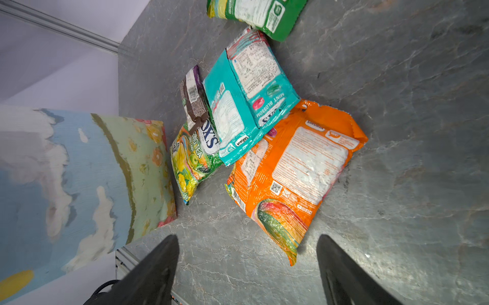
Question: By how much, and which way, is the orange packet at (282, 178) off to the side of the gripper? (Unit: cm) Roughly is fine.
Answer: Right: 4 cm.

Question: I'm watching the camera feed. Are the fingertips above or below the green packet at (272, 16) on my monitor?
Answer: Below.

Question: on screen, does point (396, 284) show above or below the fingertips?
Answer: Below.

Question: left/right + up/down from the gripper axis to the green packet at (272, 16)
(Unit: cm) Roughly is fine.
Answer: Right: 3 cm, up: 13 cm.

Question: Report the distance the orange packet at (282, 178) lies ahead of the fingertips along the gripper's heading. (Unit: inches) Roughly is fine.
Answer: Approx. 4 in.

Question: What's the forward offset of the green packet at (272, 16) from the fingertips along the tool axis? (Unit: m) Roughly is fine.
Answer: Approx. 0.19 m.

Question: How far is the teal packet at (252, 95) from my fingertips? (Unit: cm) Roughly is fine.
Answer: Approx. 16 cm.

